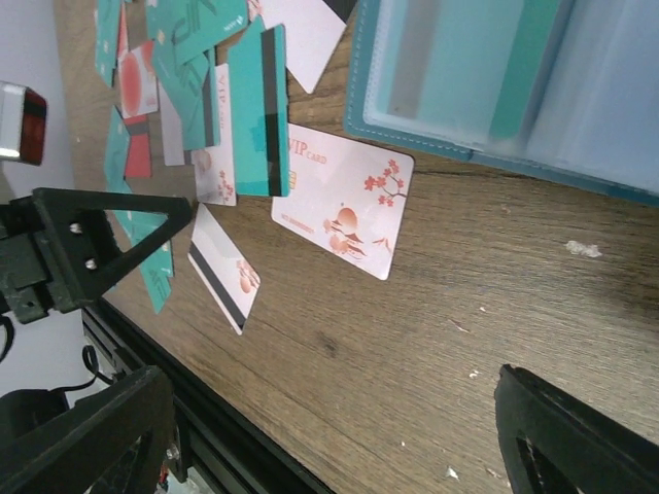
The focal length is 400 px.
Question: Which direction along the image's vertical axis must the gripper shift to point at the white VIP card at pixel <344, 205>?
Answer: up

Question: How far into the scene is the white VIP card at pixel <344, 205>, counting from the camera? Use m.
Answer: 0.185

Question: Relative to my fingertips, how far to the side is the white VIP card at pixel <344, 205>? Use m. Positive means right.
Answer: 0.005

